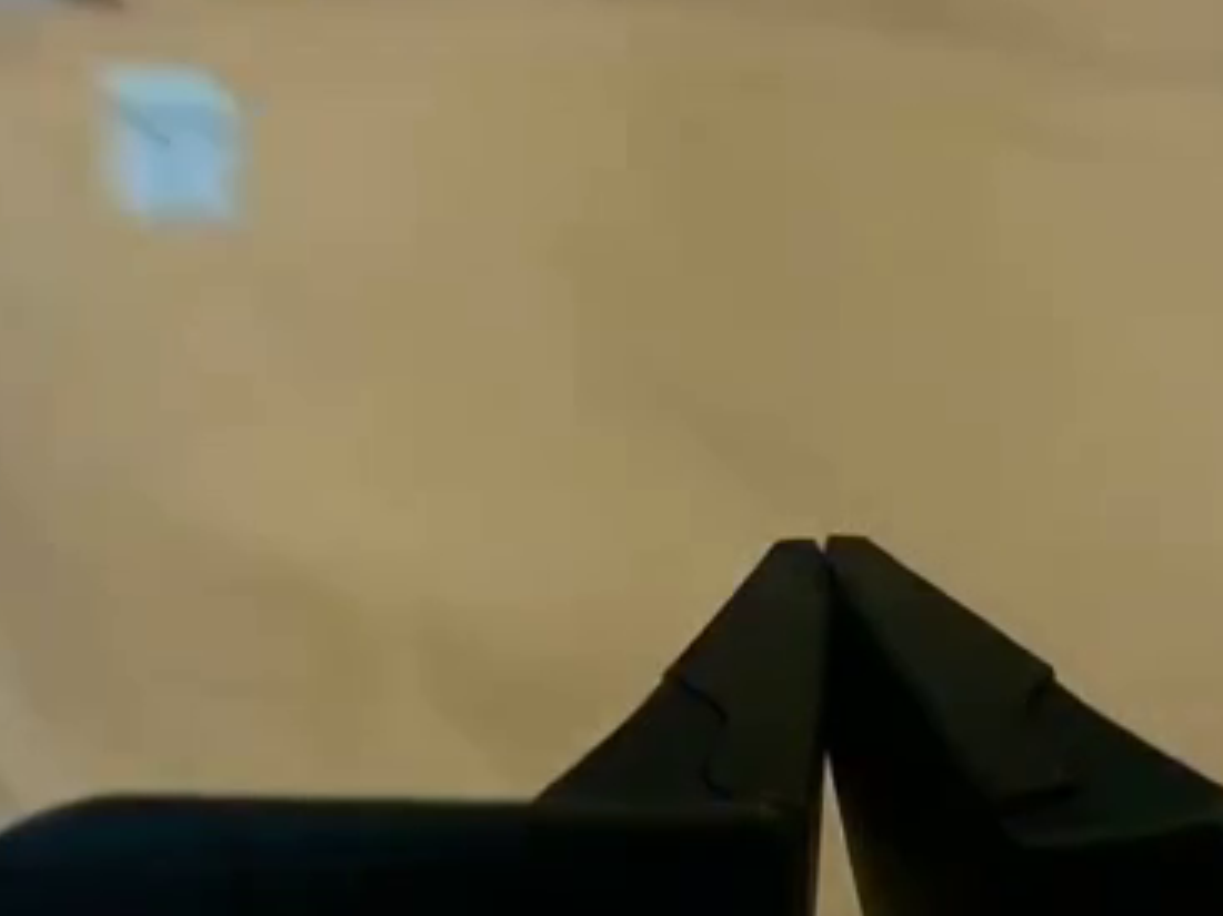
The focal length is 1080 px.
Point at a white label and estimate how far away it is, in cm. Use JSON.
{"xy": [171, 108], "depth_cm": 25.5}
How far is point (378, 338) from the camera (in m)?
0.247
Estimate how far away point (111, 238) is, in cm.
25.0
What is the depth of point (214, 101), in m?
0.256
